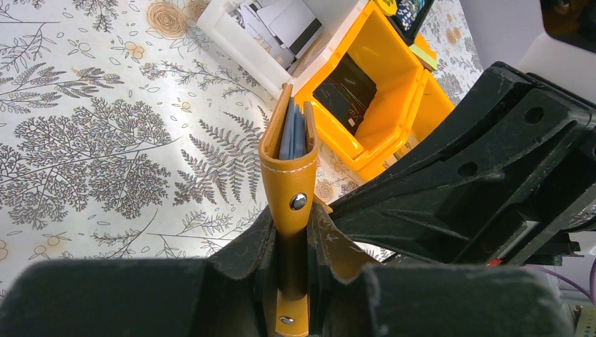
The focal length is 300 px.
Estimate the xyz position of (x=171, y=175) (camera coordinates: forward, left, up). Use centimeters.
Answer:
(28.0, 11.9, -0.3)

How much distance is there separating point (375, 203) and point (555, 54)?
110mm

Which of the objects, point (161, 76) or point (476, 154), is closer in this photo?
point (476, 154)

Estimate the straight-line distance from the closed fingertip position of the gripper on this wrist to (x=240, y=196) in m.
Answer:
0.175

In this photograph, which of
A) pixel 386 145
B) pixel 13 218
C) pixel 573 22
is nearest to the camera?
pixel 573 22

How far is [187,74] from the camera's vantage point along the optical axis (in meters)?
0.308

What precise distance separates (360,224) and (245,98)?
229mm

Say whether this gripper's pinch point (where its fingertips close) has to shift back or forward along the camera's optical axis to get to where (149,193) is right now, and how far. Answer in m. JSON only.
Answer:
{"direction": "forward", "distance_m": 0.117}

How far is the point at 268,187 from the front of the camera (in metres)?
0.101

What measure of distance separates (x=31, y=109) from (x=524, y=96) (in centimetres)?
32.2

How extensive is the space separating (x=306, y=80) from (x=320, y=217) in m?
0.233

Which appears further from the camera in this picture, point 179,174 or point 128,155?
point 179,174

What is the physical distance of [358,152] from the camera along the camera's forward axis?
0.363 m

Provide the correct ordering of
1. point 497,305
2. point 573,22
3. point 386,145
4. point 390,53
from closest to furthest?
point 497,305 < point 573,22 < point 386,145 < point 390,53

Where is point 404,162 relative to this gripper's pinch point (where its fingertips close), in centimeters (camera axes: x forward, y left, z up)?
(1.2, -5.8, 2.4)

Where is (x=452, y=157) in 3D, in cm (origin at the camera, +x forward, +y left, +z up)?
(14.6, -7.5, 0.7)

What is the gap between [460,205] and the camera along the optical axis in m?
0.161

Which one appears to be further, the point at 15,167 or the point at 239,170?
the point at 239,170

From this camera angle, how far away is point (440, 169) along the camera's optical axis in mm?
147

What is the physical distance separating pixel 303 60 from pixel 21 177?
0.995 ft

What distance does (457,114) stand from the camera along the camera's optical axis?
0.155 m

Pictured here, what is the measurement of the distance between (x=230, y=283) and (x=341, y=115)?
1.259 ft

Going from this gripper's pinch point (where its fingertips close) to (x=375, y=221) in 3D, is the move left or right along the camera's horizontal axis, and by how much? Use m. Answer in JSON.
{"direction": "right", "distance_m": 0.044}

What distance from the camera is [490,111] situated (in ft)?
0.465

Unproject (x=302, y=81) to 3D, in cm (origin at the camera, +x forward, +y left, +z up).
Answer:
(32.0, -0.3, 9.6)

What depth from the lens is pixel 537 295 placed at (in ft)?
0.101

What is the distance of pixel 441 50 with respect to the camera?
0.630 m
